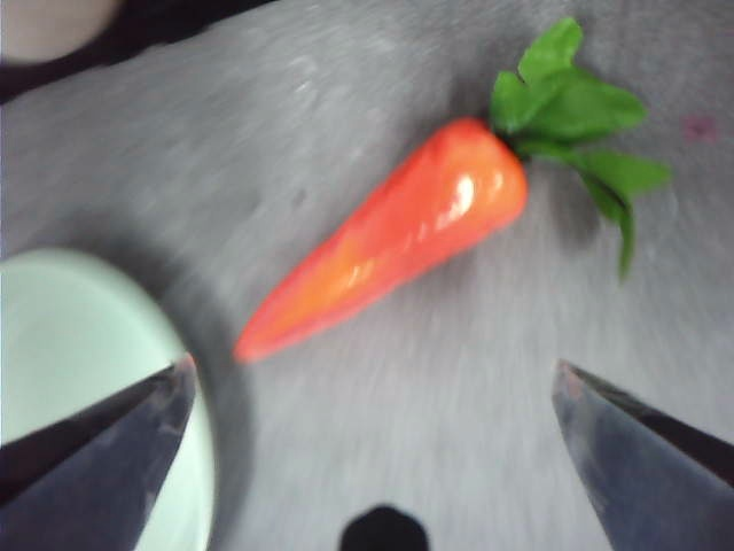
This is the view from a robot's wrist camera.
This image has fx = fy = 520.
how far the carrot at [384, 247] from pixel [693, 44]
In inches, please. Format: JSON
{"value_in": 5.2}
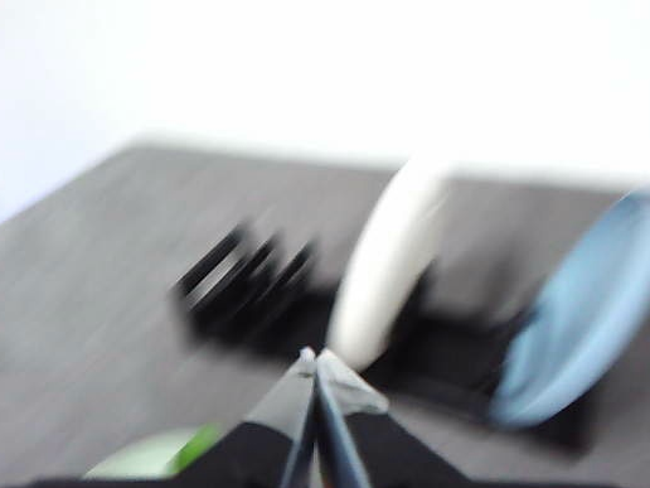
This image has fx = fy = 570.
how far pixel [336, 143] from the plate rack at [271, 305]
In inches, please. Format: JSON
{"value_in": 15.4}
